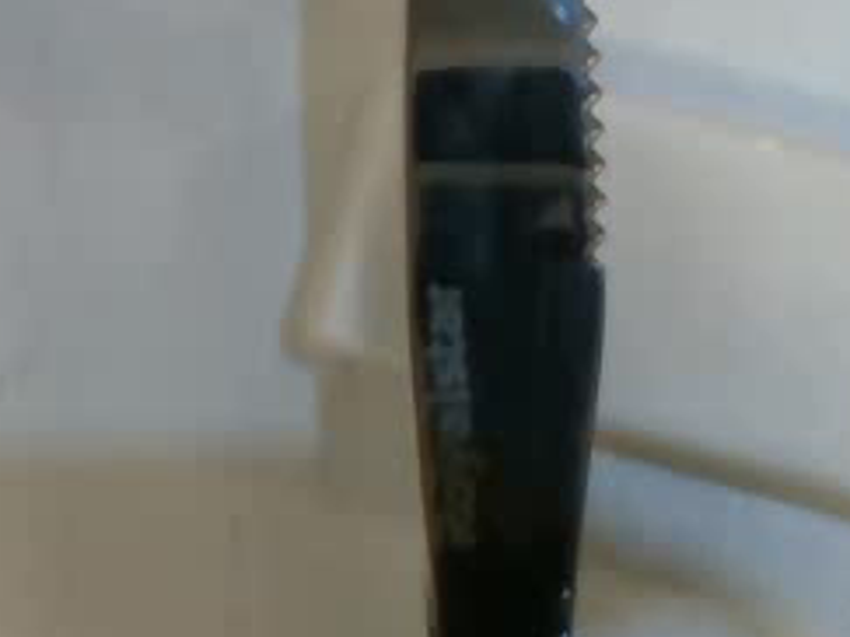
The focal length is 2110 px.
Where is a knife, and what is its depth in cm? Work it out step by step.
Position in the image: (508, 257)
Edge pixels: (412, 248), (597, 243)
Size in pixels = sqrt((597 - 412)^2 + (248 - 243)^2) = 185 px
Actual size ≈ 1.4 cm
Depth = focal length * actual size / size in pixels = 2110 * 1.4 / 185 = 16.0 cm
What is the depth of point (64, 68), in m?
0.22
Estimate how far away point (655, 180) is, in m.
0.20
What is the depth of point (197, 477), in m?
0.22
